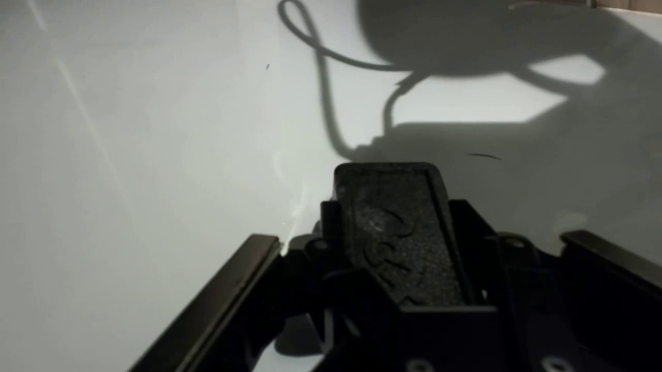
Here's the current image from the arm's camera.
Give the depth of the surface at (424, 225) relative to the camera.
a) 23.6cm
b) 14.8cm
b
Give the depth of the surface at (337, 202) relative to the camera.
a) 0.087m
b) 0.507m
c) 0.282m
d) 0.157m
d
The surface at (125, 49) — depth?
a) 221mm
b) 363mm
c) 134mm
b
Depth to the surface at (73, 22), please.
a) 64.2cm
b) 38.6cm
b
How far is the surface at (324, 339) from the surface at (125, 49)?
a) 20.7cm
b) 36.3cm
b
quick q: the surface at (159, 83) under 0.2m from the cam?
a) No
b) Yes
a
